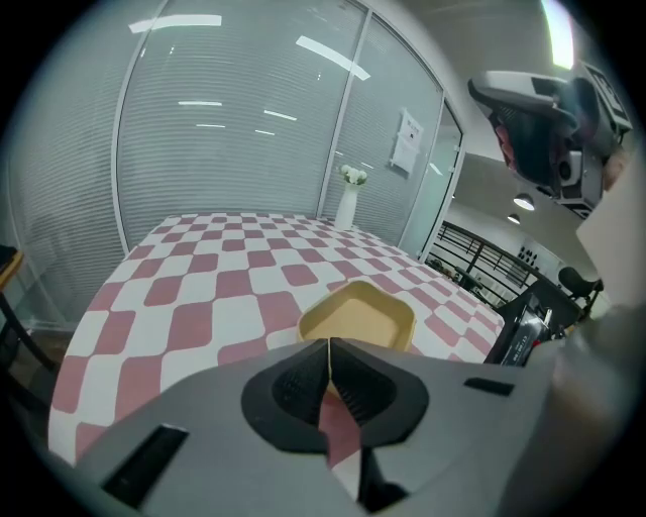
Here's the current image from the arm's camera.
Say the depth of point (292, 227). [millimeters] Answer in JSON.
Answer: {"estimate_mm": 626}
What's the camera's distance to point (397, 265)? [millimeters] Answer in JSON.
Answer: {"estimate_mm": 504}
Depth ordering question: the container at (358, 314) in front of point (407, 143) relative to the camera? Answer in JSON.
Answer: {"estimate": true}
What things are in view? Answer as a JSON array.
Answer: ["gripper", "checkered tablecloth", "table", "yellow tray", "white vase", "white flowers", "glass wall", "blinds", "paper notice", "ceiling lights", "railing", "black chair"]
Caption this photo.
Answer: A robotic gripper reaches over a checkered table in a glass-walled office.
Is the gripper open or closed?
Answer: The gripper looks closed, with its fingertips together.
